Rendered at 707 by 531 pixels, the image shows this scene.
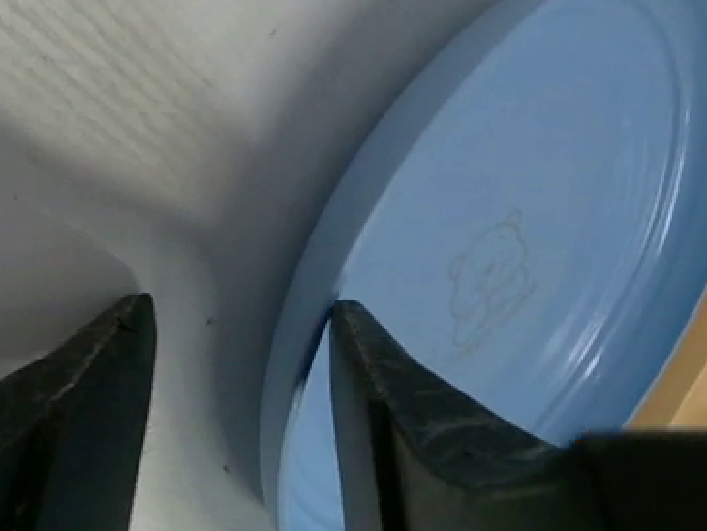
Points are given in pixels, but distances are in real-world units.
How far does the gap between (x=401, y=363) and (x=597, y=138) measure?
143 millimetres

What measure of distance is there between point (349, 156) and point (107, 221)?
5.9 cm

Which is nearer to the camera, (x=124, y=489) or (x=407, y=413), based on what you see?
(x=407, y=413)

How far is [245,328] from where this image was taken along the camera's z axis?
0.171 m

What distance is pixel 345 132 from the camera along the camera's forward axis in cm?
16.5

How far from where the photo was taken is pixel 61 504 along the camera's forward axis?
0.089 metres

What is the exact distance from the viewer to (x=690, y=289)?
0.284 metres

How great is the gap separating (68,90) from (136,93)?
0.013 meters

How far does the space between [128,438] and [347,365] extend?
41mm

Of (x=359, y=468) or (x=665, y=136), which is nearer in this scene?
(x=359, y=468)

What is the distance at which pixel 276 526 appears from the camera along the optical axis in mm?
170

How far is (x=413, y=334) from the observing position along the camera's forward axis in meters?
0.209

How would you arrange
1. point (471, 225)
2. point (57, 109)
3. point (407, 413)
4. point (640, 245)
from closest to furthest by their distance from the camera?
point (407, 413)
point (57, 109)
point (471, 225)
point (640, 245)

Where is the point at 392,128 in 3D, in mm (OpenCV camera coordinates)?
(8, -29, 160)

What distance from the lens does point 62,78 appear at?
0.116 metres

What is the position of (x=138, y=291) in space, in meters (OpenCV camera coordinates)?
(-0.042, 0.005, 0.145)

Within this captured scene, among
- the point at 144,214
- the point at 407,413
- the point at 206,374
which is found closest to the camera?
the point at 407,413

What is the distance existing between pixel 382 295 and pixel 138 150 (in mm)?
78

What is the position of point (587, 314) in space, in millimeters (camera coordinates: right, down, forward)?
(81, 17, 278)

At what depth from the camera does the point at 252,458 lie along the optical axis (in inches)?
7.71

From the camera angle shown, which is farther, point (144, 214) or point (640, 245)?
point (640, 245)

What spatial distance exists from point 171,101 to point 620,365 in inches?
8.51

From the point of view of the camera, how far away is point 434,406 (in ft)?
0.306
